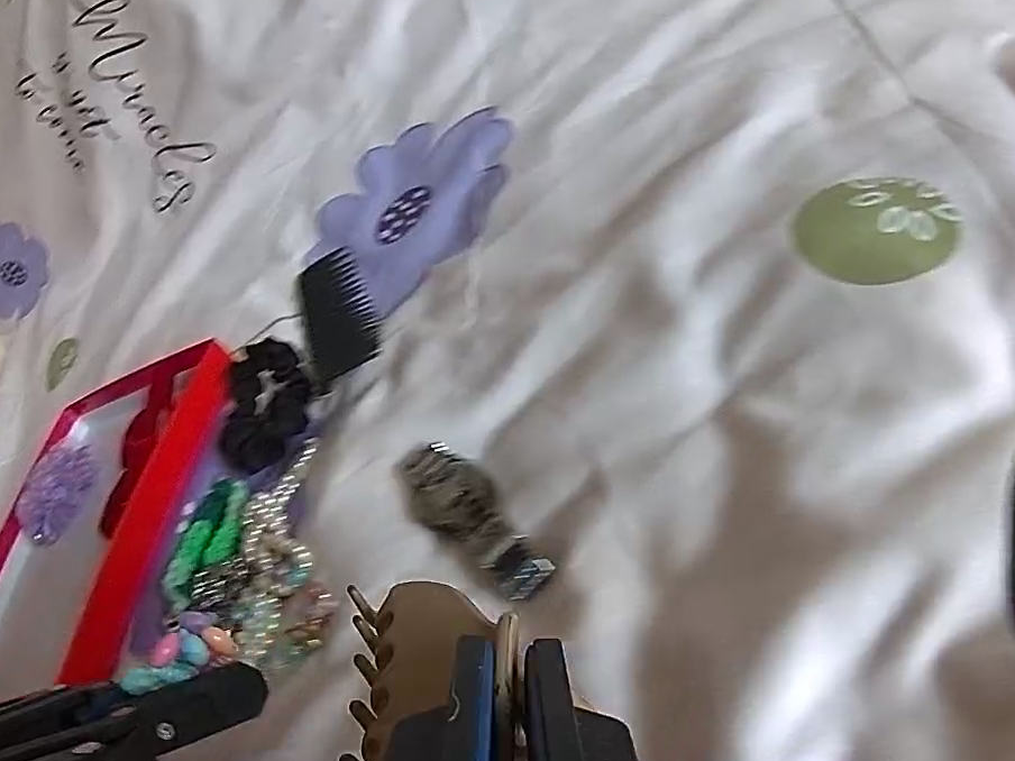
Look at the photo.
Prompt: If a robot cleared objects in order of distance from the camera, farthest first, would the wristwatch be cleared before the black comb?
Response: No.

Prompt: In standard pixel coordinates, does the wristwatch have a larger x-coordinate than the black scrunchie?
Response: Yes.

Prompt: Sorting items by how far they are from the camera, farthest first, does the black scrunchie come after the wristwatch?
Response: No.

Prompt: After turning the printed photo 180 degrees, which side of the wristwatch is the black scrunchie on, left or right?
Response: Right.

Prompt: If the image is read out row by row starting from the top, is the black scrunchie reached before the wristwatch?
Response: Yes.

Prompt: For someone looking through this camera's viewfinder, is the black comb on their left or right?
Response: Left.

